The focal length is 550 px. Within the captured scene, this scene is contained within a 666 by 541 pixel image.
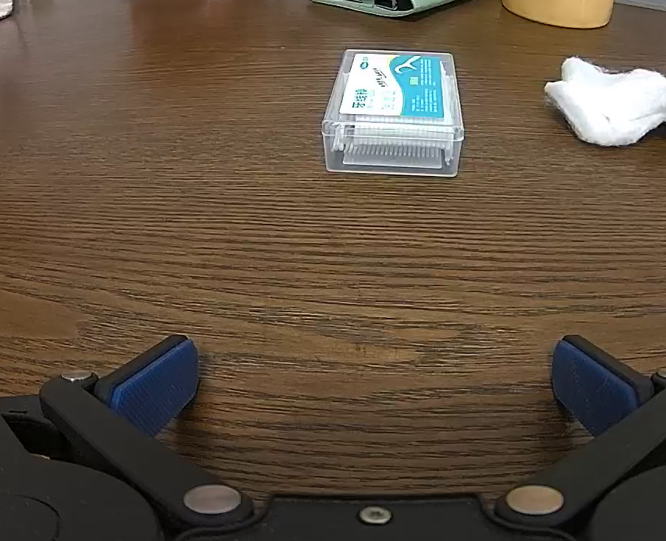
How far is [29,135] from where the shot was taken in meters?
0.273

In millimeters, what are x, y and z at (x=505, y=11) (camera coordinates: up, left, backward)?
(209, -139, -392)

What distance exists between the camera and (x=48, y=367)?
16.1 cm

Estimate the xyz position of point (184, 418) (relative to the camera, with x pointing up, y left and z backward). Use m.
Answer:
(-0.043, 0.043, -0.149)

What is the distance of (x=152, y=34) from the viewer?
381mm

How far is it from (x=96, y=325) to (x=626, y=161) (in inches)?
9.38

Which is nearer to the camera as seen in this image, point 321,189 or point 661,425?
point 661,425

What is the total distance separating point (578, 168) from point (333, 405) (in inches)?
6.23

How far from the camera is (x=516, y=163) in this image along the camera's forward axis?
232 millimetres

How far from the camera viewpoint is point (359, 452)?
5.51 inches

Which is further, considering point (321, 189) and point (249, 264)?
point (321, 189)

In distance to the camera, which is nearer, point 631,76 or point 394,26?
point 631,76

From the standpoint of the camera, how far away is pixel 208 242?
20.3 cm

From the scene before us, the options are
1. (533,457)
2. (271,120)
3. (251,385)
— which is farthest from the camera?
(271,120)

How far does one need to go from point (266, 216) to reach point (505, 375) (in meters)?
0.110

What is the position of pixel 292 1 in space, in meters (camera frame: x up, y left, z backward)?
(0.226, 0.037, -0.422)

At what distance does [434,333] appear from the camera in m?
0.167

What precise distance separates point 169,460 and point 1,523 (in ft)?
0.092

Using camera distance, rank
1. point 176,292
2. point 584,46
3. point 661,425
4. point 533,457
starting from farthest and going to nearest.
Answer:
point 584,46, point 176,292, point 533,457, point 661,425

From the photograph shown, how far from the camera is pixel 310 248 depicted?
197 millimetres

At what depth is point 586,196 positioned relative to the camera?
21.3cm

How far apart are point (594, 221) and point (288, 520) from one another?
185mm

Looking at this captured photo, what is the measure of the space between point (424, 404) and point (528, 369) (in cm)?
3.4
